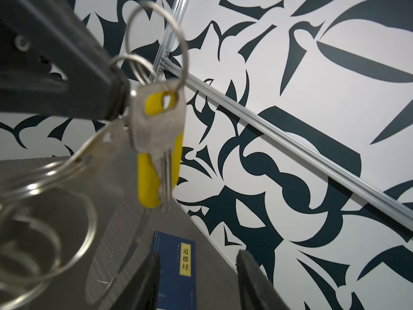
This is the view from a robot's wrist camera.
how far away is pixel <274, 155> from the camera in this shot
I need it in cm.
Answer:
About 53.1 centimetres.
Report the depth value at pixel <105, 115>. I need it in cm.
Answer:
The camera is 6.3 centimetres from pixel <105, 115>.
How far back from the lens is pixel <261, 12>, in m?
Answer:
0.524 metres.
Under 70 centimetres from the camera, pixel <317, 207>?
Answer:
Yes.
